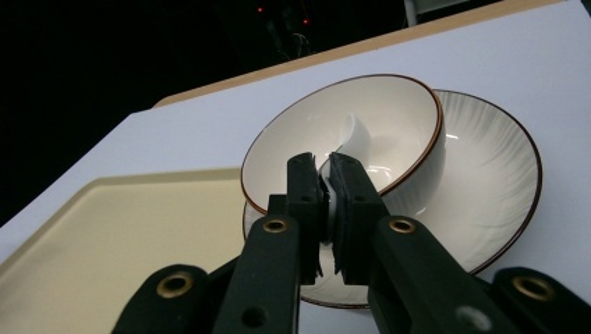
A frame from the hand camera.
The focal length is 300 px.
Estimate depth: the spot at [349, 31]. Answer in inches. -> ~65.7 in
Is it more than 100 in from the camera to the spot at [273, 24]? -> no
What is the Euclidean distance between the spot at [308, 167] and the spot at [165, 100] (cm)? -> ~73.5 cm
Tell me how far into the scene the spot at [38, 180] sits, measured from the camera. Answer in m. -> ~1.029 m
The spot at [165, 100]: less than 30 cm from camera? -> no
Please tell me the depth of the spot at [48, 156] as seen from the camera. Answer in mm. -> ~1055 mm
